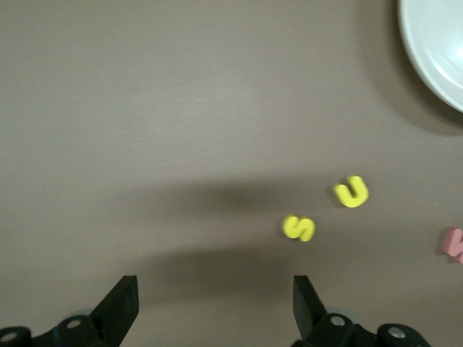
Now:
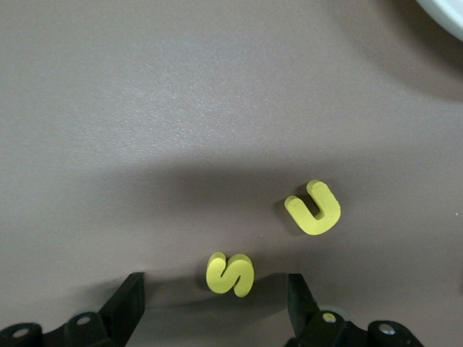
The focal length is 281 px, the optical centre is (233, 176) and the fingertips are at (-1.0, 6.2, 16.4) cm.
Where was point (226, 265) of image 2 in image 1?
[297, 221]
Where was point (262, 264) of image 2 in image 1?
[318, 223]
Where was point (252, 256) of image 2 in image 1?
[312, 218]
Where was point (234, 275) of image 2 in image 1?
[301, 228]
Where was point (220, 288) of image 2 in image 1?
[292, 235]
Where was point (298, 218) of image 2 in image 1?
[342, 196]
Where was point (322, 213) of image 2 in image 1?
[357, 194]
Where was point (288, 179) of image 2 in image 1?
[333, 175]
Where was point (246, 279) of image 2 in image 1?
[309, 230]
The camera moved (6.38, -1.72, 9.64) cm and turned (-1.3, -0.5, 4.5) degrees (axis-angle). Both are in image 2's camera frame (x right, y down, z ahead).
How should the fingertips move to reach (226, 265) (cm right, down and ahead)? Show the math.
Match in image 1: (297, 221)
Lens distortion: small
Without the rotation = (297, 221) rotated by (1.3, 0.5, -4.5) degrees = (302, 209)
Disparity in x = 302 - 226 = 76 px
Pixels from centre = 302 - 233 = 69 px
Depth = (focal length * move right - pixels from centre * move ahead) / disparity = (281 * 6.38 - 69 * 9.64) / 76 = (1792.78 - 665.16) / 76 = 1127.62 / 76 = 14.8 cm
Right of the camera = (x - centre x) * depth / focal length = (226 - 233) * 14.8 / 281 = -0.4 cm
Down from the camera = (y - centre y) * depth / focal length = (265 - 176) * 14.8 / 281 = 4.7 cm
From the fingertips = (right, down, depth) - fingertips = (-0.4, 4.7, 14.8) - (-1.0, 6.2, 16.4) = (0.6, -1.5, -1.6) cm
If I closed now, would that point be between the fingertips? maybe
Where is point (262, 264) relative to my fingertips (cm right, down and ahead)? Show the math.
Match in image 1: (318, 223)
Lens distortion: small
Without the rotation = (318, 223) rotated by (1.3, 0.5, -4.5) degrees = (324, 210)
Disparity in x = 324 - 262 = 62 px
Pixels from centre = 324 - 233 = 91 px
Depth = (focal length * move right - pixels from centre * move ahead) / disparity = (281 * 6.38 - 91 * 9.64) / 62 = (1792.78 - 877.24) / 62 = 915.54 / 62 = 14.8 cm
Right of the camera = (x - centre x) * depth / focal length = (262 - 233) * 14.8 / 281 = 1.5 cm
Down from the camera = (y - centre y) * depth / focal length = (264 - 176) * 14.8 / 281 = 4.6 cm
From the fingertips = (right, down, depth) - fingertips = (1.5, 4.6, 14.8) - (-1.0, 6.2, 16.4) = (2.5, -1.6, -1.6) cm
If I closed now, would that point be between the fingertips? maybe
